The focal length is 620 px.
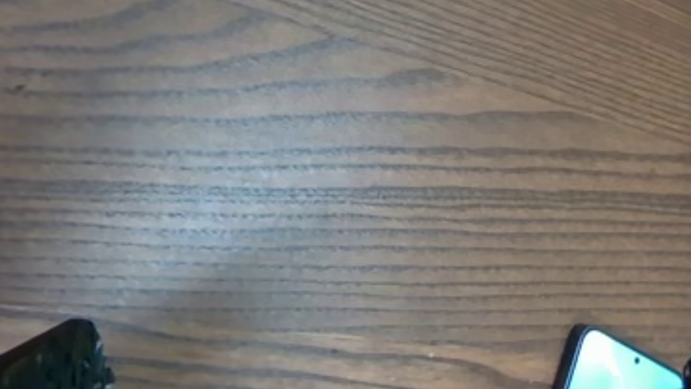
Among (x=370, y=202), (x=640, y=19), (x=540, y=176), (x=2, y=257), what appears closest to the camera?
(x=2, y=257)

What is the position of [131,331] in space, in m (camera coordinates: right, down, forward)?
(-0.072, 0.046, 0.221)

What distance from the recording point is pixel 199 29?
23.4 centimetres

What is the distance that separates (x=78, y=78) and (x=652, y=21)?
0.963ft

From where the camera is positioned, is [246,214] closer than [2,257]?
No

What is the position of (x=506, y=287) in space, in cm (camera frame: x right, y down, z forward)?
(7.4, 4.2, 27.9)

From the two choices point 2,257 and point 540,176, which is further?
point 540,176

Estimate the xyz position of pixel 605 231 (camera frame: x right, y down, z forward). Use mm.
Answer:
(132, 19, 303)

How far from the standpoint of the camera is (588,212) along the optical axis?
299 mm

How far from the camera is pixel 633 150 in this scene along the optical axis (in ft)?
1.031

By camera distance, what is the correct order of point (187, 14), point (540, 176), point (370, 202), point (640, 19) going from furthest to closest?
point (640, 19), point (540, 176), point (370, 202), point (187, 14)

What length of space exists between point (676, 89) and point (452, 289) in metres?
0.186

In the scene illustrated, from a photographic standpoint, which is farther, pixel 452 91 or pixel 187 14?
pixel 452 91

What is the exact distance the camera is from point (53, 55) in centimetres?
21.6

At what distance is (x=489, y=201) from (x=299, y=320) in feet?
0.331

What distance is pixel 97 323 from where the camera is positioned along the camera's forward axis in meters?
0.217

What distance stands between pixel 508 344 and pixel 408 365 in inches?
2.01

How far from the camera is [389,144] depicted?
0.857 feet

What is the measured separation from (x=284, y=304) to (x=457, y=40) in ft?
0.460

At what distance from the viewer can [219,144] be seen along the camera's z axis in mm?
235

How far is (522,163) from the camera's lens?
0.939ft

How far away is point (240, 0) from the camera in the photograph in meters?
0.241

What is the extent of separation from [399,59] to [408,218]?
6.9 centimetres
